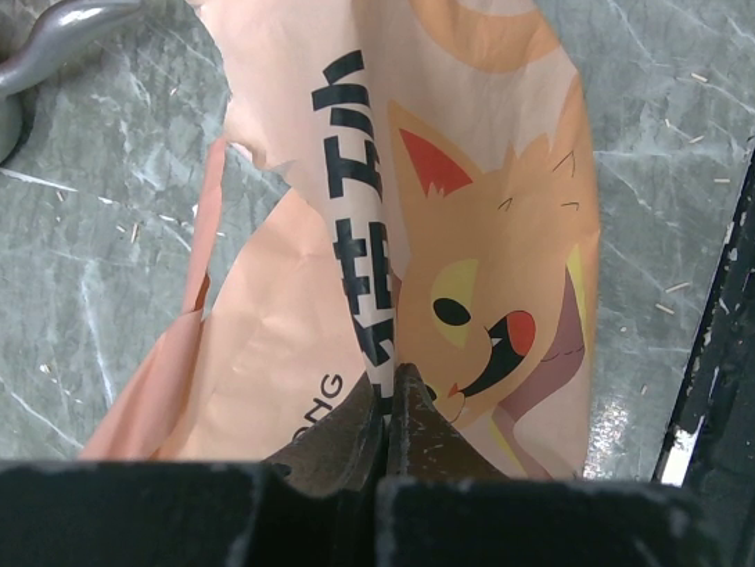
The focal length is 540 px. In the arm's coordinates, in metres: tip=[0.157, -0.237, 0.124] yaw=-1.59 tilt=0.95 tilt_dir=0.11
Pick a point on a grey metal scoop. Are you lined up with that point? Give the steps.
Grey metal scoop: at (71, 24)
Spot straight below the gripper: (449, 359)
Offset right in the image ≈ -0.172 m
Offset up in the image ≈ 0.154 m
Image right, in the arm's axes = (cos(yaw), sin(yaw)) = (cos(-1.59), sin(-1.59)) = (-0.019, -1.000)
Image up, in the arm's axes = (-sin(yaw), cos(yaw)) = (1.000, -0.019)
Move = offset right × image right + offset up × image up = -0.172 × (-0.019, -1.000) + 0.154 × (1.000, -0.019) = (0.157, 0.169) m
Goal = tip + move = (0.157, -0.237) + (0.157, 0.169) = (0.314, -0.068) m
Distance to move = √(0.157² + 0.169²) = 0.231 m
Lined up (within 0.02 m)? 0.231 ≥ 0.02, so no
